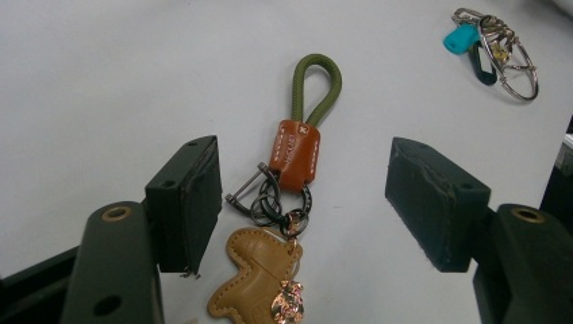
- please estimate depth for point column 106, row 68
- 16.2 cm, roughly.
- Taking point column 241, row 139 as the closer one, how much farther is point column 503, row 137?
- 7.1 cm.
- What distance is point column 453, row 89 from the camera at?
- It's 24.6 cm away.
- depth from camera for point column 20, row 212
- Its depth is about 12.0 cm.
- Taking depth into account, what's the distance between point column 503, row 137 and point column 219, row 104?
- About 22.5 cm apart.
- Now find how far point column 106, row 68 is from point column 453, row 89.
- Approximately 25.6 cm.
